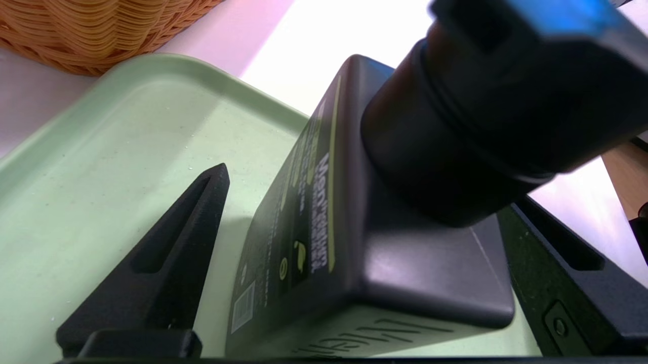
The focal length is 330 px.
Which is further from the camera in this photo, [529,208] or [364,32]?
[364,32]

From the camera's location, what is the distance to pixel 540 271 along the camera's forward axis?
0.082 metres

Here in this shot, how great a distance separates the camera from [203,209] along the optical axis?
9.6 cm

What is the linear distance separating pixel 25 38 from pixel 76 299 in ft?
0.366

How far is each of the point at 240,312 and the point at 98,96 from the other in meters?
0.118

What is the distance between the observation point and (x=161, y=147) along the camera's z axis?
6.06 inches

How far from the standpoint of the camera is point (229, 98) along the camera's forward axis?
18.5 cm

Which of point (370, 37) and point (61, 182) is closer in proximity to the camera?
point (61, 182)

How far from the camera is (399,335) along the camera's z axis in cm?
6.1

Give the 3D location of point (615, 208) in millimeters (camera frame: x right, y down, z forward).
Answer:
(298, 25, 328)

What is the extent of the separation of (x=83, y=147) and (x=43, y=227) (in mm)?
37

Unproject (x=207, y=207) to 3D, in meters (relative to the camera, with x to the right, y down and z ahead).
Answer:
(-0.036, 0.007, 0.101)

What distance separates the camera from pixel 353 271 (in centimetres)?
5.0

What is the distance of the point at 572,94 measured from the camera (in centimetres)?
4.0

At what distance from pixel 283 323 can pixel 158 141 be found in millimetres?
123

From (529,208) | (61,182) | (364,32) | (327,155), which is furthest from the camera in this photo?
(364,32)

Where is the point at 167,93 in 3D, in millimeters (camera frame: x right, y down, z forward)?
(-82, -47, 170)

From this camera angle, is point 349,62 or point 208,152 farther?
point 208,152

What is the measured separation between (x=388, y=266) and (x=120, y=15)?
13.7cm

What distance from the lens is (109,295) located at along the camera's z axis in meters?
0.067

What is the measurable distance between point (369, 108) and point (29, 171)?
0.136m

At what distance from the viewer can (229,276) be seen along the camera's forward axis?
0.137 m

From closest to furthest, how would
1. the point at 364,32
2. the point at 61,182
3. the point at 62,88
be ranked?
the point at 61,182, the point at 62,88, the point at 364,32
